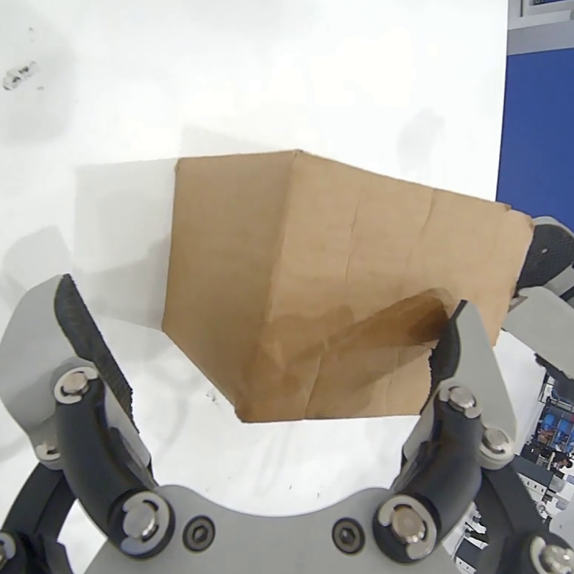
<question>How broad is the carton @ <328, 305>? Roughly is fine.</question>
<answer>0.08 metres</answer>
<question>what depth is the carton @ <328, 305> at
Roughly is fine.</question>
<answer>0.11 metres</answer>
